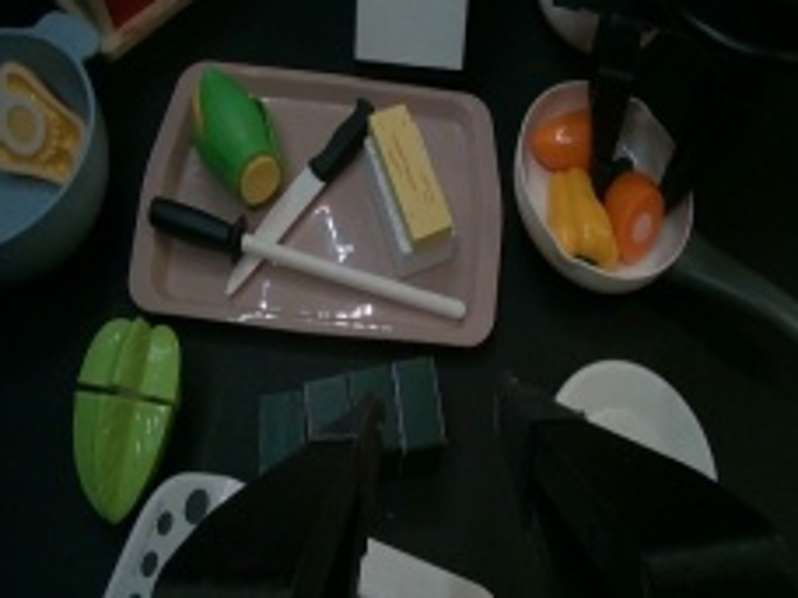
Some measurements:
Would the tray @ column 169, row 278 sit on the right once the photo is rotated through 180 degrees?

Yes

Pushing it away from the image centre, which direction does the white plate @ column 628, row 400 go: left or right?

Right

